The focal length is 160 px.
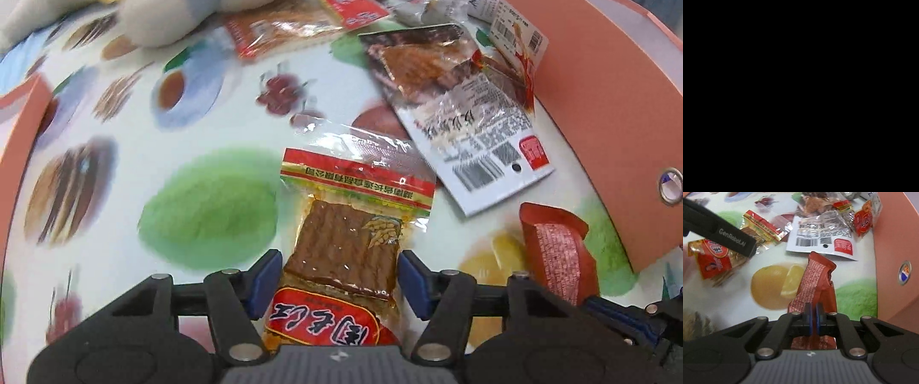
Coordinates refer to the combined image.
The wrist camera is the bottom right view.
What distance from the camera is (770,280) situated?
196mm

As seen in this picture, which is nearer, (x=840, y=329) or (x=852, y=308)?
(x=840, y=329)

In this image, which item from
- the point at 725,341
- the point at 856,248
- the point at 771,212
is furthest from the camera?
the point at 771,212

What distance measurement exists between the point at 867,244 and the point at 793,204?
0.584 feet

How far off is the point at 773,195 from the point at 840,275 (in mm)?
253

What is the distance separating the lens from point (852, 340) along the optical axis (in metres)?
0.066

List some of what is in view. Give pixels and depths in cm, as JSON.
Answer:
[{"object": "pink box", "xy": [912, 257], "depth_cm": 12.3}, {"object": "white pouch", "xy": [822, 234], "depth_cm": 24.8}, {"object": "fruit-print tablecloth", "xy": [769, 284], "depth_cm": 19.2}, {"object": "red packet", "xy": [817, 278], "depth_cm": 15.3}]

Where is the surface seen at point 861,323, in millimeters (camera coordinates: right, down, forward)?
(36, 22, 89)

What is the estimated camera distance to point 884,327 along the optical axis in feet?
0.254

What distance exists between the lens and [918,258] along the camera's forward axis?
0.111 m

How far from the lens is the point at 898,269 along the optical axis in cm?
15.0

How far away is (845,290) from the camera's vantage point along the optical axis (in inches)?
7.93

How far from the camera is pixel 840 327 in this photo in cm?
8.0

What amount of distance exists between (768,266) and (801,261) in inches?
1.87

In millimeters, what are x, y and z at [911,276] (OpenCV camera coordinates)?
(103, -8, 120)

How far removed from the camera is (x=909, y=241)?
13.1 centimetres

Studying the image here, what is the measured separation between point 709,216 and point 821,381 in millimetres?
102

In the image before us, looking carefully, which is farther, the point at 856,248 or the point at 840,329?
the point at 856,248
